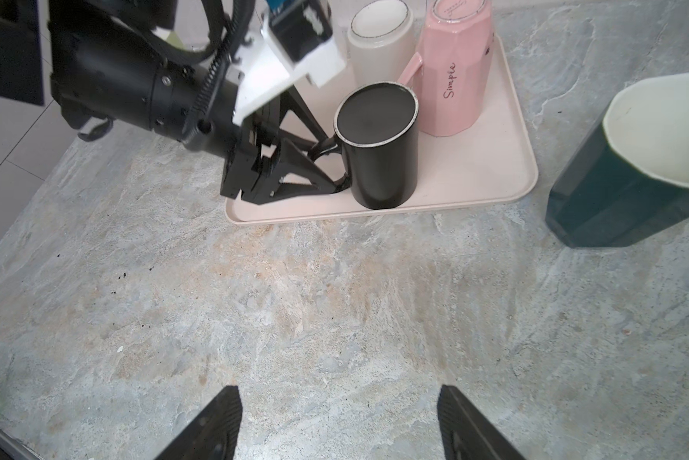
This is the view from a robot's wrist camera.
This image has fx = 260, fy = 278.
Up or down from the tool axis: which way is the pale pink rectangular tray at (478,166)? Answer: Shift up.
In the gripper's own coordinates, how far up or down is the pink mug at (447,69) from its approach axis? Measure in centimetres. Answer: You'd move 12.1 centimetres up.
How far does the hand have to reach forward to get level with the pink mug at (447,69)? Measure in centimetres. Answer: Approximately 25.7 centimetres.
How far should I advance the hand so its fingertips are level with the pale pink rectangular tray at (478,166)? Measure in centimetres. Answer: 25.9 centimetres in the pointing direction.
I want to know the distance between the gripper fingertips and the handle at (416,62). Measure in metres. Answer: approx 0.312 metres
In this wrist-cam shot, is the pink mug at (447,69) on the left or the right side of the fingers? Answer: Right for the pink mug at (447,69).
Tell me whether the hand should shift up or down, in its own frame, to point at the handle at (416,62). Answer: The gripper should go up.
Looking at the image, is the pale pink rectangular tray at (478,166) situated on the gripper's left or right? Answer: Right, that's it.
